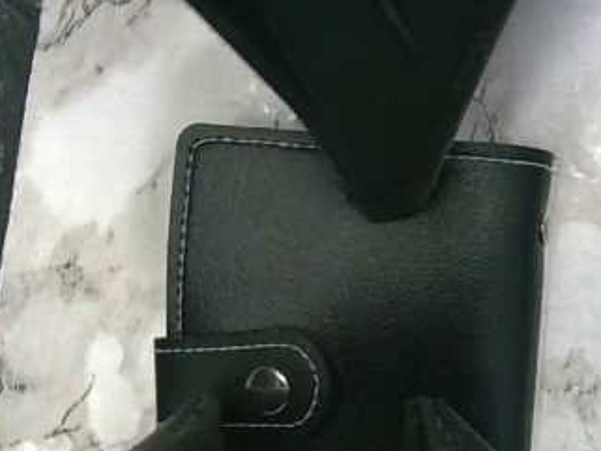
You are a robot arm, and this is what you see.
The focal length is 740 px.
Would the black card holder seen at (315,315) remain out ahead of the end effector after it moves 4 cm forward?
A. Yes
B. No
B
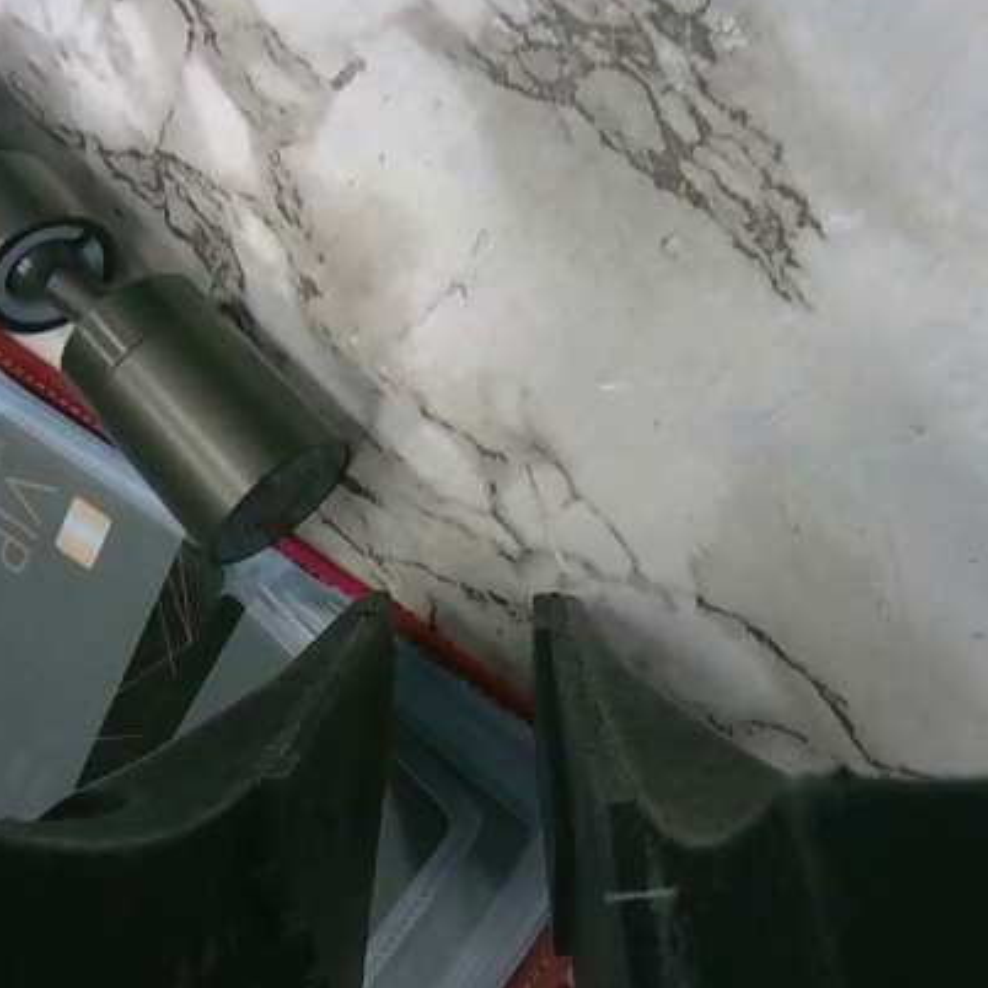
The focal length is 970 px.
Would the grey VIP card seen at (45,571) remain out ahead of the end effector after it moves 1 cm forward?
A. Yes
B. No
A
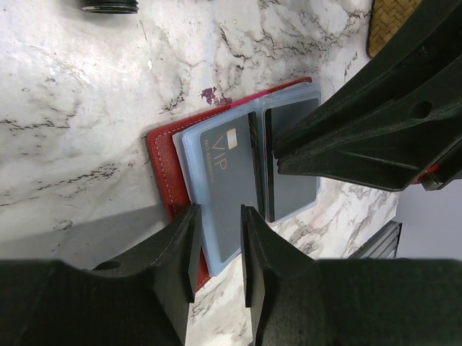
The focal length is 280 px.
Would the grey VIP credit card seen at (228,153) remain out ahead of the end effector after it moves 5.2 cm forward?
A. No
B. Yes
A
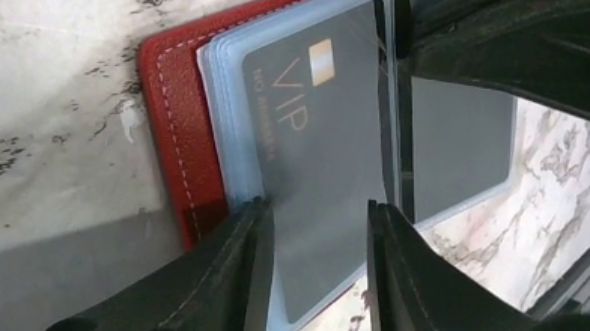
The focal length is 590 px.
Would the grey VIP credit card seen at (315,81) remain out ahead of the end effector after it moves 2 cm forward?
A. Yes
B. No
A
